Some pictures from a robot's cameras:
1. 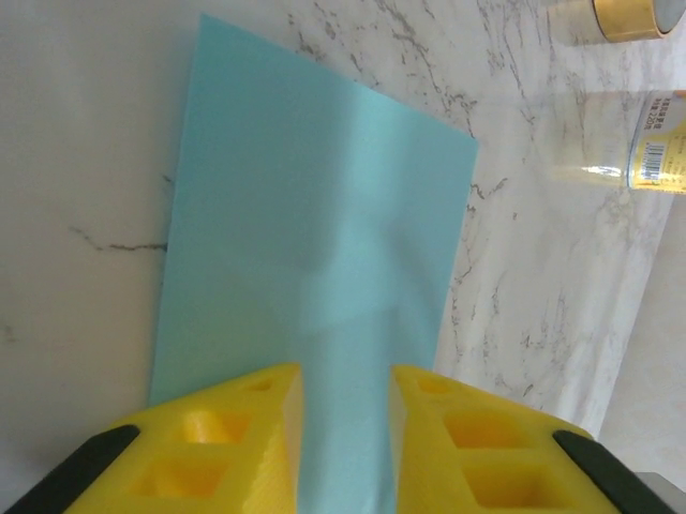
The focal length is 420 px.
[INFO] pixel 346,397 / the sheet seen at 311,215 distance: 0.053 m
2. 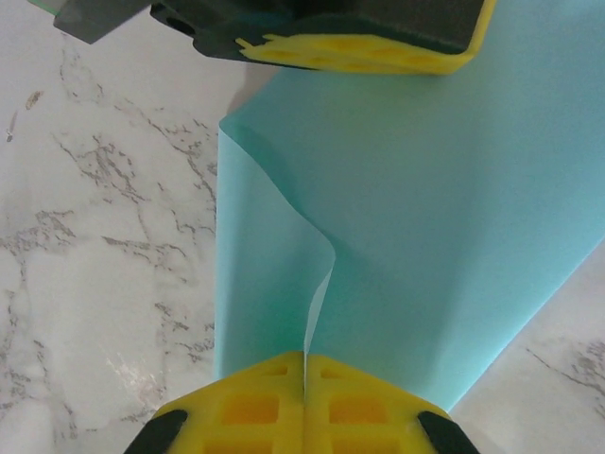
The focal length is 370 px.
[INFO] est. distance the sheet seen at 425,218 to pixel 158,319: 0.080 m
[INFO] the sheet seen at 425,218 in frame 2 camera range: 0.097 m
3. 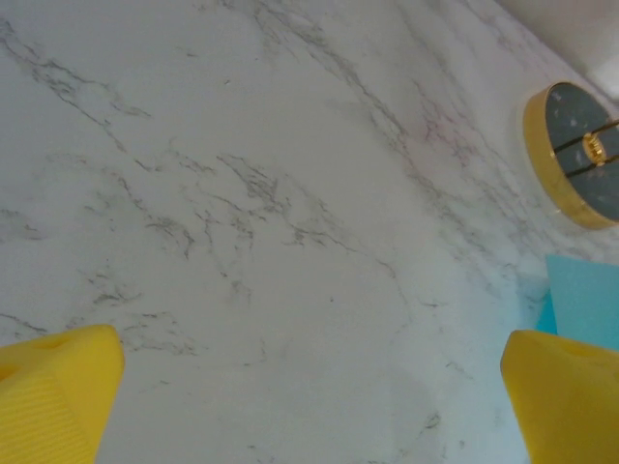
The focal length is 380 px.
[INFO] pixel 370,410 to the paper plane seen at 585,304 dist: 0.164 m
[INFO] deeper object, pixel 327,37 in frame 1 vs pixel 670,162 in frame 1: Pixel 670,162 in frame 1
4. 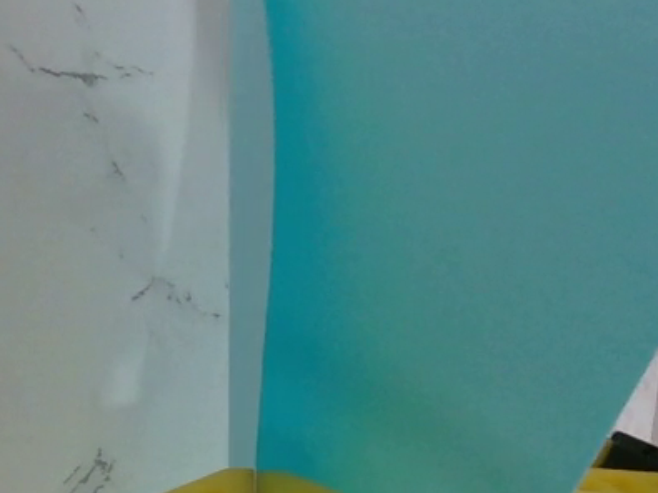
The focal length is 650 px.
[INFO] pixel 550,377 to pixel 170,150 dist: 0.078 m
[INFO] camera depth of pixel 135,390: 0.118 m
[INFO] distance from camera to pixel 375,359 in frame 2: 0.093 m
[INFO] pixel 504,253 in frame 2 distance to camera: 0.092 m
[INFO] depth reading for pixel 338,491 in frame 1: 0.119 m
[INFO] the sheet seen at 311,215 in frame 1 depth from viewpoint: 0.087 m
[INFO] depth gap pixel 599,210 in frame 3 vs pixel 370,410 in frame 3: 0.134 m
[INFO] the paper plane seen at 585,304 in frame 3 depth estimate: 0.252 m
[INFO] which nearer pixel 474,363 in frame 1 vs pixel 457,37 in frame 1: Pixel 457,37 in frame 1
